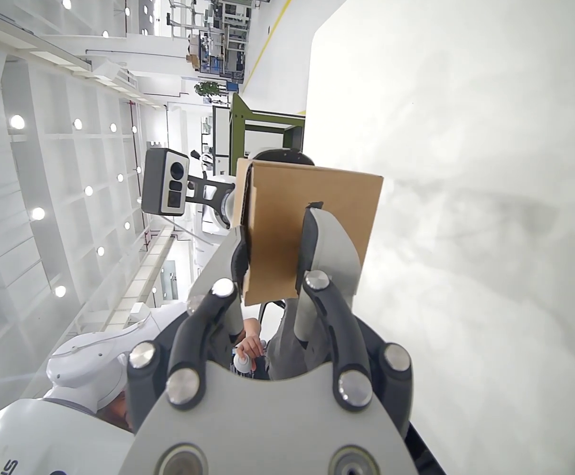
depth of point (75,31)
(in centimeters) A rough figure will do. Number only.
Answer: 279
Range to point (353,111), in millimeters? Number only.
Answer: 370
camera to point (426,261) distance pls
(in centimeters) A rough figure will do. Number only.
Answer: 26
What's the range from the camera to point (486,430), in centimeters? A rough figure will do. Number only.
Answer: 20
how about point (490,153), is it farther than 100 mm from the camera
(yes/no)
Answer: yes
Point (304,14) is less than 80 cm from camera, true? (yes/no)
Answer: no
